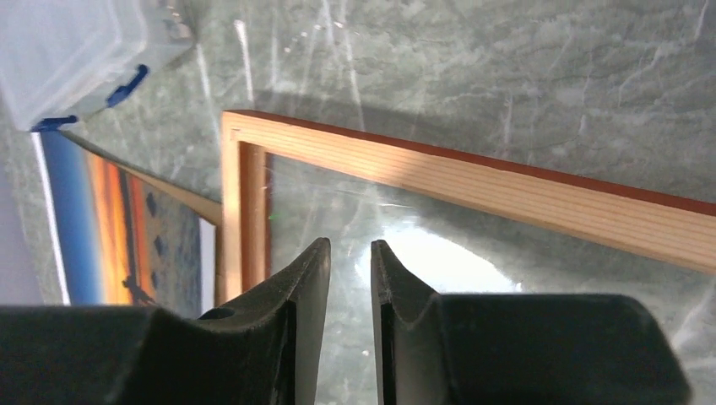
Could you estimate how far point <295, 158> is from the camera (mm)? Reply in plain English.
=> The camera is separated from point <295, 158> by 188 millimeters.
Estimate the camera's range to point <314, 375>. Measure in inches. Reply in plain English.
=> Along the camera's viewing axis, point <314, 375> is 4.6 inches out.
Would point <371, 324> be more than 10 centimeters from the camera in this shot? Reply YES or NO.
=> YES
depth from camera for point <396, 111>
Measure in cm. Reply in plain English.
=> Along the camera's viewing axis, point <396, 111> is 16.2 centimeters out.
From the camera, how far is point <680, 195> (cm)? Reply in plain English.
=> From the viewpoint of this photo, point <680, 195> is 11.6 centimeters away.
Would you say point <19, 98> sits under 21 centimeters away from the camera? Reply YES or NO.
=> NO
